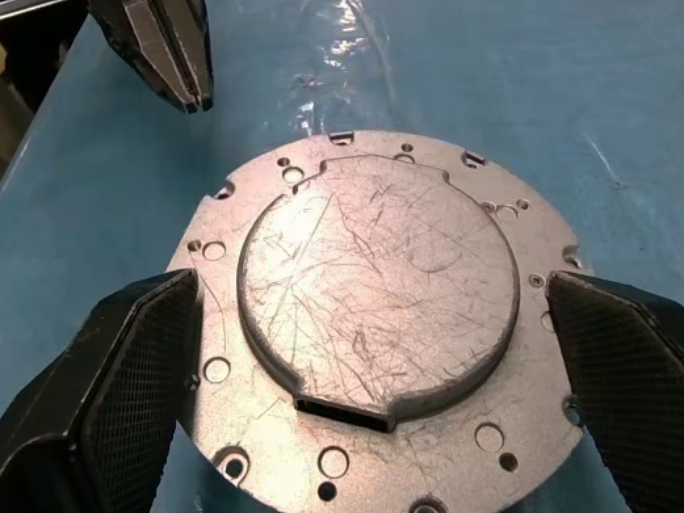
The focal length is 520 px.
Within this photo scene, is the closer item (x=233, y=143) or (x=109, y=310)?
(x=109, y=310)

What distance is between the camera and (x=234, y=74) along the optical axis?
238mm

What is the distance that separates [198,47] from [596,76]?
175 millimetres

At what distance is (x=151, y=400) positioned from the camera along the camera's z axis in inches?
3.05

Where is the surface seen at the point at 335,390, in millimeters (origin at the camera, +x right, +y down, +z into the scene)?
(-1, 22, 86)

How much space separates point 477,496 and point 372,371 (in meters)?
0.025

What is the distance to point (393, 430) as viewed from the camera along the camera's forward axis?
8.6 cm

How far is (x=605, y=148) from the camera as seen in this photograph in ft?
0.642

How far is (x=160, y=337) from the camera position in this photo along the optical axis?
8.2 cm

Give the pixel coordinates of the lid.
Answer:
(377,316)

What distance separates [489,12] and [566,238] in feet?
0.638

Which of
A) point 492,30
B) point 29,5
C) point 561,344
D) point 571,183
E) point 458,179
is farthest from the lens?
point 492,30

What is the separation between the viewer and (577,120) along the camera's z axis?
206 millimetres

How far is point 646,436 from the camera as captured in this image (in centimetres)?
7.5

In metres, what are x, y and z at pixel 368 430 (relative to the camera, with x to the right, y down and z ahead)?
(0.004, 0.029, 0.086)

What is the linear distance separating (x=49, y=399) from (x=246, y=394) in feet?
0.117

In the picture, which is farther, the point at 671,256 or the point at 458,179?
the point at 671,256

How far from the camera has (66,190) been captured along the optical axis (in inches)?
7.69
